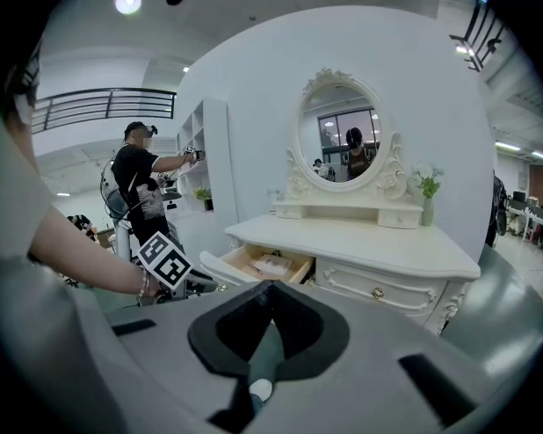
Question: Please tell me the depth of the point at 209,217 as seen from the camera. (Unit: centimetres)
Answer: 112.4 cm

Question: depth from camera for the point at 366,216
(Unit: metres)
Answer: 0.574 m

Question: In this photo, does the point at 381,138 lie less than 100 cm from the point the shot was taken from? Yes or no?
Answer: yes

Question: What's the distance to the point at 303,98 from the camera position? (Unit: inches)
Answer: 24.3 in

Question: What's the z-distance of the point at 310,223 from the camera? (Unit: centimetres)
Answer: 64.1 cm

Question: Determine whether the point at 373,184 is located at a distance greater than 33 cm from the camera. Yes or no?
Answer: yes

